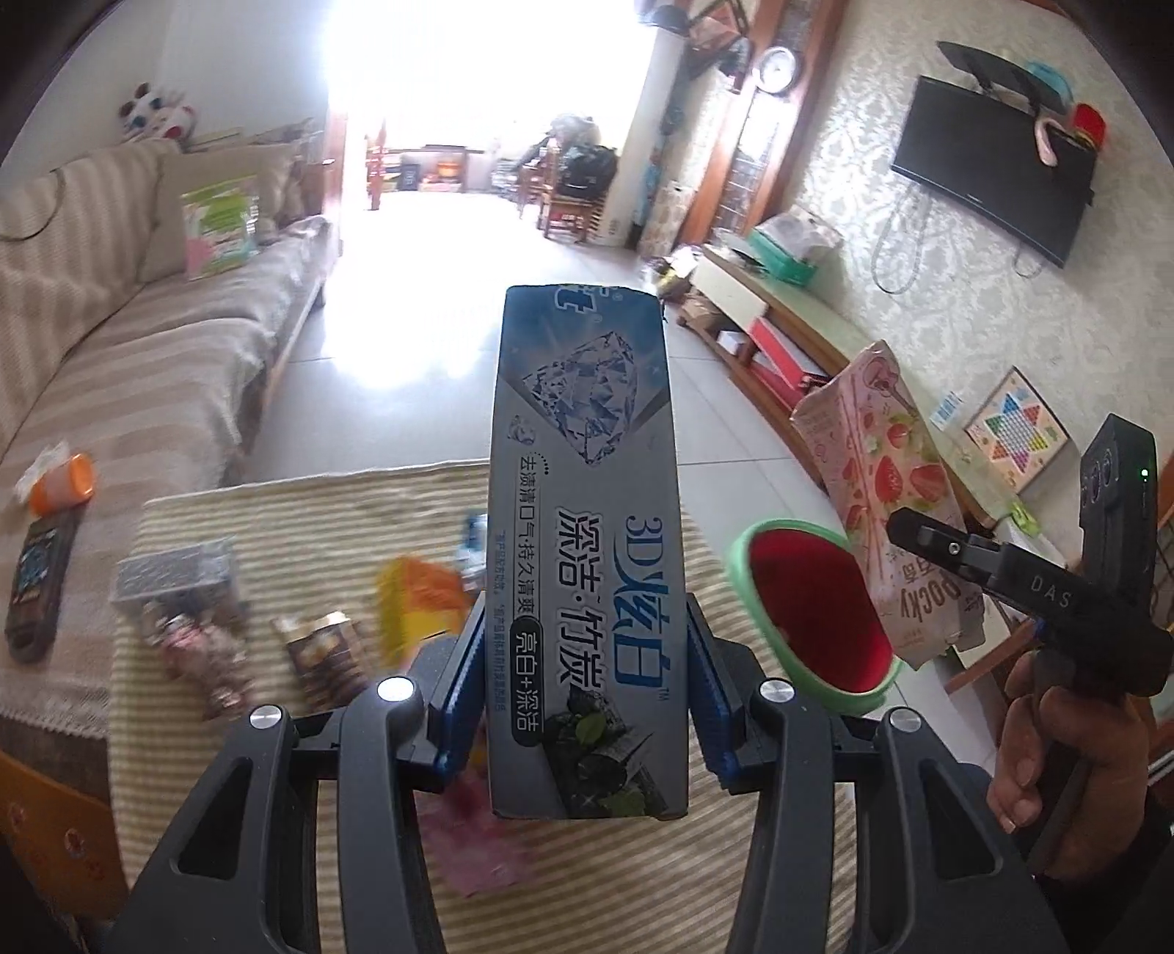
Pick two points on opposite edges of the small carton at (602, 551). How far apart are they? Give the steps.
Physical span ≈ 4.4 cm
Opposite edges: (488, 551), (682, 551)
Span in pixels = 682 - 488 = 194 px
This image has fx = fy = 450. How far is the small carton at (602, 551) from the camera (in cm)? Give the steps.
Distance = focal length * physical span / span in pixels = 450 * 4.4 / 194 = 10.2 cm
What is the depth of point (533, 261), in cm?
219.8
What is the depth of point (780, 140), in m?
1.45
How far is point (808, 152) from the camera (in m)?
1.40
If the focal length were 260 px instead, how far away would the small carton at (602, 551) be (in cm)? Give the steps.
Distance = focal length * physical span / span in pixels = 260 * 4.4 / 194 = 5.9 cm
